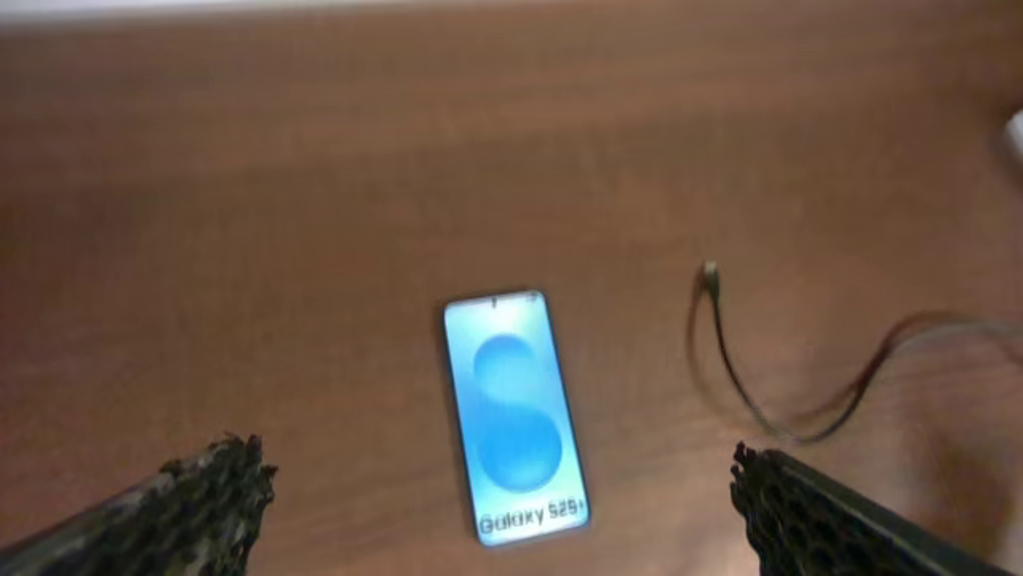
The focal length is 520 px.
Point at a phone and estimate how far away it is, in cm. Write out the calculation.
Location: (528, 488)
Edge pixels: (490, 296), (536, 535)
Size in the image = √((536 − 490)² + (535 − 296)²) = 243 px
Physical size ≈ 15.9 cm
Depth = focal length × physical size ÷ size in the image = 520 × 15.9 ÷ 243 = 34.0 cm
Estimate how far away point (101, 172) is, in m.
0.368
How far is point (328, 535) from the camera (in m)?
0.319
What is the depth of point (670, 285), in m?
0.402
